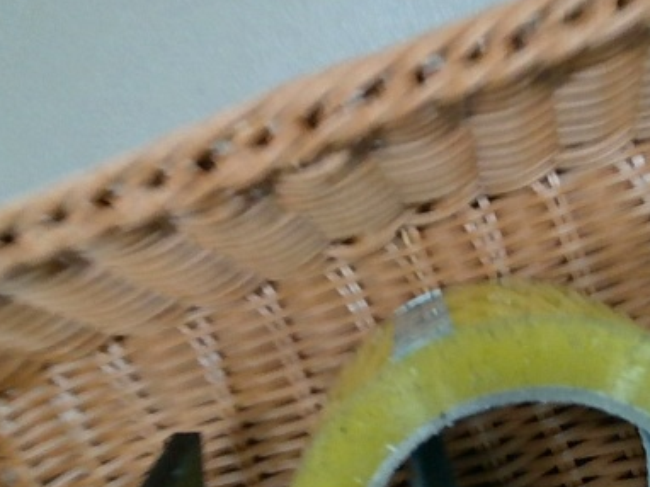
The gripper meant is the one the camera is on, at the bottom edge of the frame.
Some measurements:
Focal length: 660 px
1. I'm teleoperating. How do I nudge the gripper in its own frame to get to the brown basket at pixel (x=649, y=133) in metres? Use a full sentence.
The displacement from the fingertips to the brown basket at pixel (x=649, y=133) in the end-effector frame is 0.090m right, 0.083m up and 0.015m forward.
